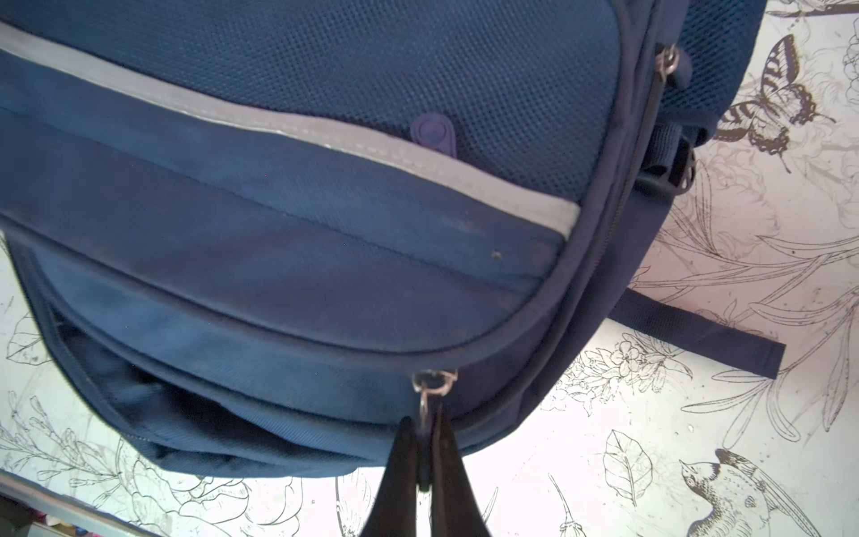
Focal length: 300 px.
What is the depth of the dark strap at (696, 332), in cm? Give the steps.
Real span ≈ 2.3 cm
Opposite edges: (690, 351), (702, 317)
Apparent span = √((702 - 690)² + (351 - 317)²) = 36 px
Depth = focal length × real span / apparent span = 300 × 2.3 / 36 = 19.2 cm
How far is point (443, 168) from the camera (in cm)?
7.6
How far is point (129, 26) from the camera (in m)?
0.10
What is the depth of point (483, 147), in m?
0.08
